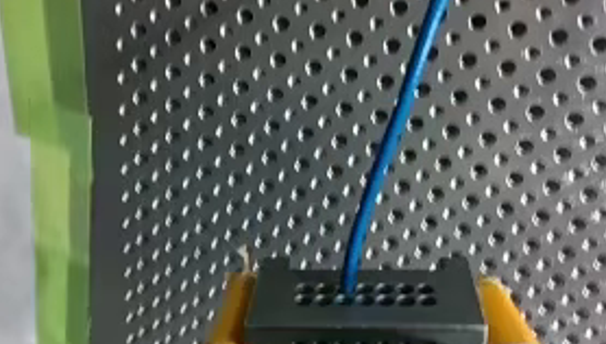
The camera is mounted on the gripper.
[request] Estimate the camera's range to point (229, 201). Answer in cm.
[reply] It's 41.0 centimeters away.
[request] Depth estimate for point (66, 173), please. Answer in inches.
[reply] Approximately 17.1 inches.
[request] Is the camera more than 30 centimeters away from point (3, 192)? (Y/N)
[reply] Y
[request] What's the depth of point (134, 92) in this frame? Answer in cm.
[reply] 39.5 centimeters, roughly.
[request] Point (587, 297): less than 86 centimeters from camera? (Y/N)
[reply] Y
